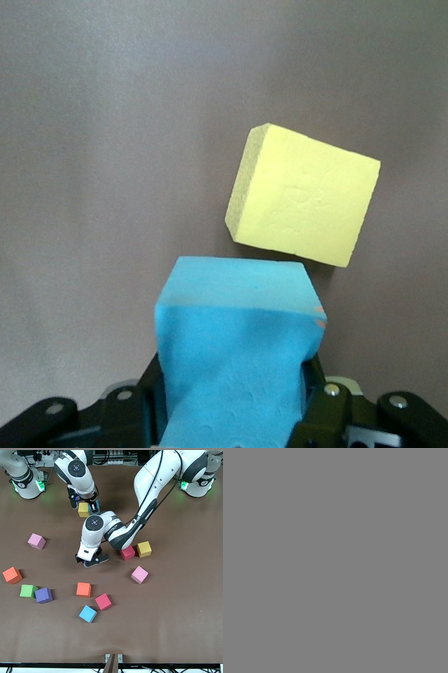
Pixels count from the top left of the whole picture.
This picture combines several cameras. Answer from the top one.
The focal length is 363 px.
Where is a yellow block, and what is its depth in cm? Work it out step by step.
Position in the image: (303, 195)
Endpoints: (284, 252), (317, 142)
Size in the image = √((317 − 284)² + (252 − 142)²) = 115 px
Physical size ≈ 5.7 cm
Depth = focal length × physical size / size in the image = 363 × 5.7 / 115 = 18.0 cm
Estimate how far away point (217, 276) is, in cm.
14.6
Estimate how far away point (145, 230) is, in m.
0.23
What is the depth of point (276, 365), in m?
0.13
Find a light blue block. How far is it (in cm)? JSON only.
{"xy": [237, 318], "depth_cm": 12.3}
